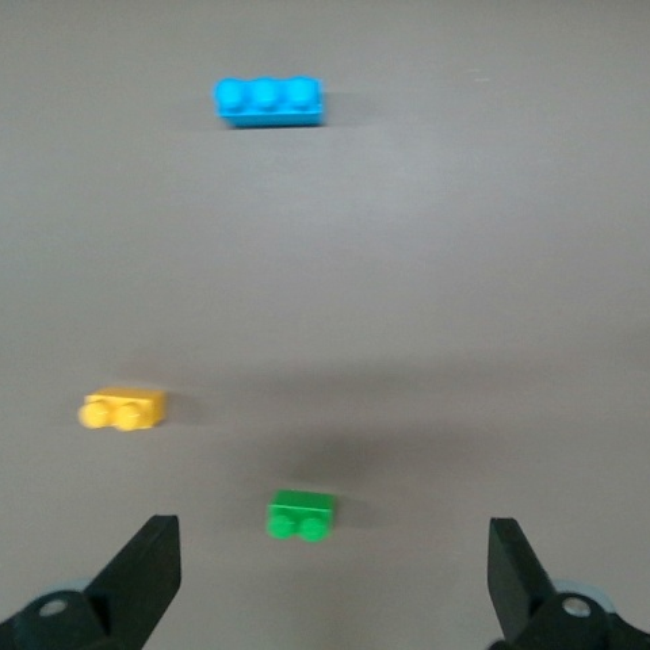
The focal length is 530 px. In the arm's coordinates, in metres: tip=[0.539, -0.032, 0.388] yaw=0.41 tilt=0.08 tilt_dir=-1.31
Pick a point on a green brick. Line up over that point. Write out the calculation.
Green brick: pixel (294, 513)
Going straight down, the gripper lands at: (364, 328)
Gap right in the image ≈ -0.075 m
Gap up in the image ≈ -0.185 m
Image right, in the arm's axes = (cos(yaw), sin(yaw)) = (cos(0.41), sin(0.41)) = (0.917, 0.399)
Image up, in the arm's axes = (-sin(yaw), cos(yaw)) = (-0.399, 0.917)
Move = gap right × image right + gap up × image up = -0.075 × (0.917, 0.399) + (-0.185) × (-0.399, 0.917) = (0.005, -0.200) m
New position = tip + move = (0.539, -0.032) + (0.005, -0.200) = (0.544, -0.232) m
Length of the move = √(0.005² + (-0.200)²) = 0.200 m
Already lined up (within 0.02 m)? 0.200 ≥ 0.02, so no
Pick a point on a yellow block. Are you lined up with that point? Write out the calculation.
Yellow block: pixel (129, 409)
Going straight down, the gripper lands at: (364, 328)
Gap right in the image ≈ -0.232 m
Gap up in the image ≈ -0.068 m
Image right, in the arm's axes = (cos(yaw), sin(yaw)) = (cos(0.41), sin(0.41)) = (0.917, 0.399)
Image up, in the arm's axes = (-sin(yaw), cos(yaw)) = (-0.399, 0.917)
Move = gap right × image right + gap up × image up = -0.232 × (0.917, 0.399) + (-0.068) × (-0.399, 0.917) = (-0.186, -0.155) m
New position = tip + move = (0.539, -0.032) + (-0.186, -0.155) = (0.353, -0.187) m
Length of the move = √((-0.186)² + (-0.155)²) = 0.242 m
Lined up (within 0.02 m)? 0.242 ≥ 0.02, so no
